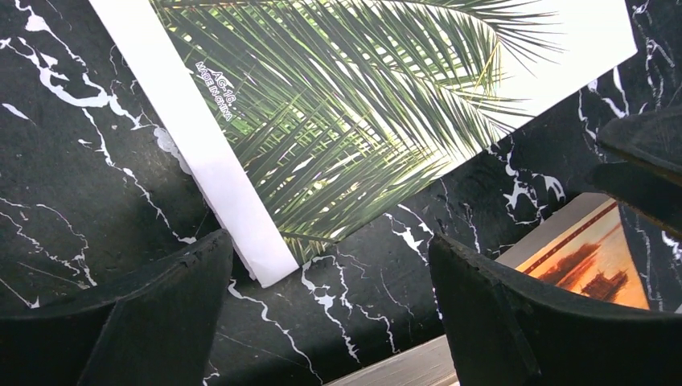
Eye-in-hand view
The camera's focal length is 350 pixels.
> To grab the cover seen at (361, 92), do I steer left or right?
right
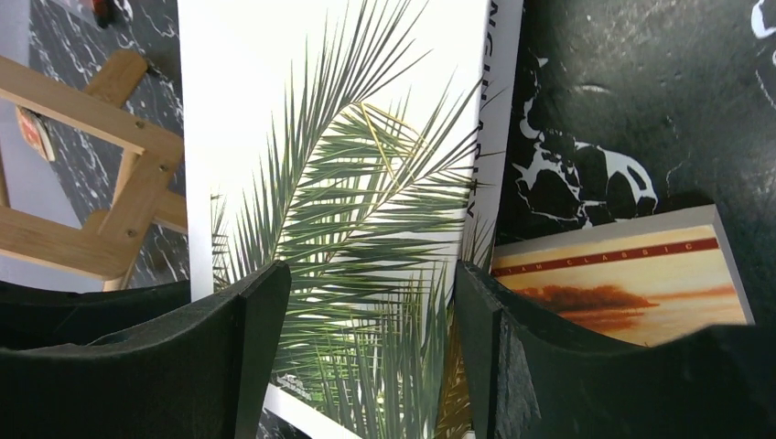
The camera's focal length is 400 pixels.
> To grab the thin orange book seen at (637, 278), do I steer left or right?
right
